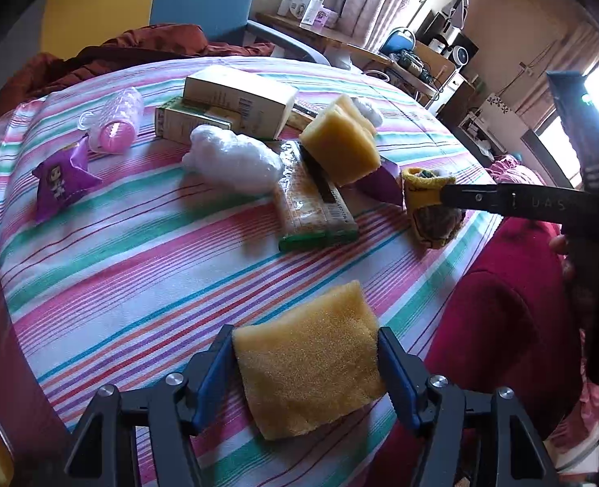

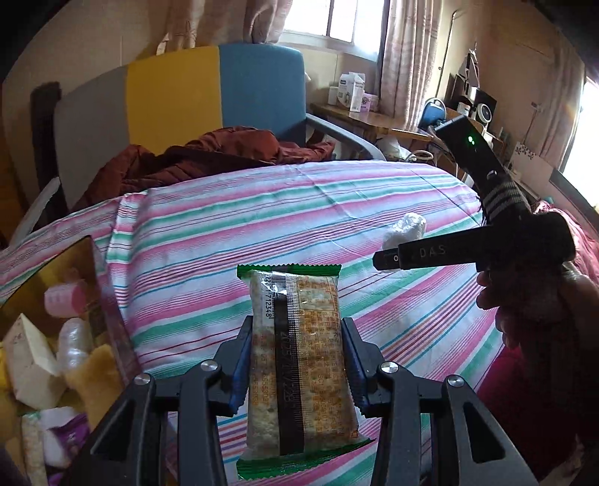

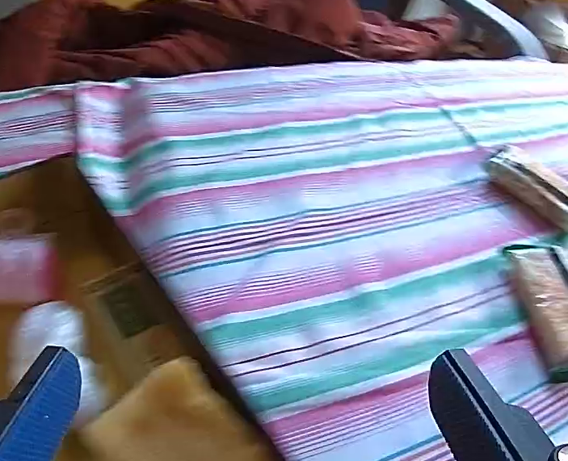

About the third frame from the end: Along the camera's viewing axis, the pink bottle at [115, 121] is 5.4 inches out.
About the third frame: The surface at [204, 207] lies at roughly 13.6 inches from the camera.
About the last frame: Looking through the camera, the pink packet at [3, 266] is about 9.8 inches away.
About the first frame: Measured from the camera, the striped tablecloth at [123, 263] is 4.7 inches away.
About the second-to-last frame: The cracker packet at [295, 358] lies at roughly 3.8 inches from the camera.
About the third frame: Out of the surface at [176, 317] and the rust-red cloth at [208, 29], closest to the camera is the surface at [176, 317].
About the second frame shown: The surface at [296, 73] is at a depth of 29.7 inches.
